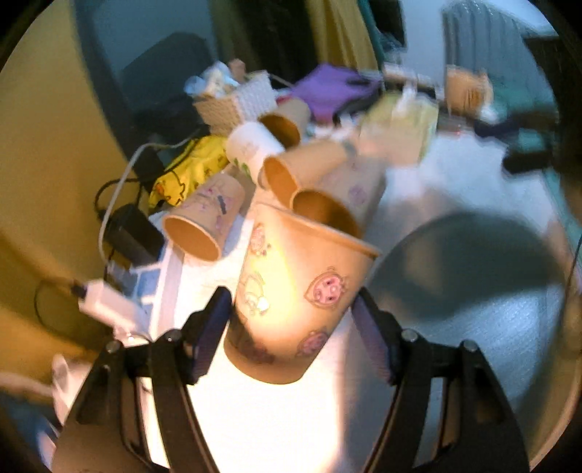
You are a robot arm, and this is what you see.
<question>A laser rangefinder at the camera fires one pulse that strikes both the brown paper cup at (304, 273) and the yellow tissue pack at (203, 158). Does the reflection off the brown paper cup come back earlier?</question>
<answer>yes</answer>
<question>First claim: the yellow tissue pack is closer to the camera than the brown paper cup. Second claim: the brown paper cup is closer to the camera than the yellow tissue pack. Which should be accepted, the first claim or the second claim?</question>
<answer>the second claim</answer>
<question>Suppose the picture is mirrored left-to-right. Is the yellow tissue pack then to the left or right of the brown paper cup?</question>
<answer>right</answer>
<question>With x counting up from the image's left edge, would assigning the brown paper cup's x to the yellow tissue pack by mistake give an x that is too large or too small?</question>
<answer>too large</answer>
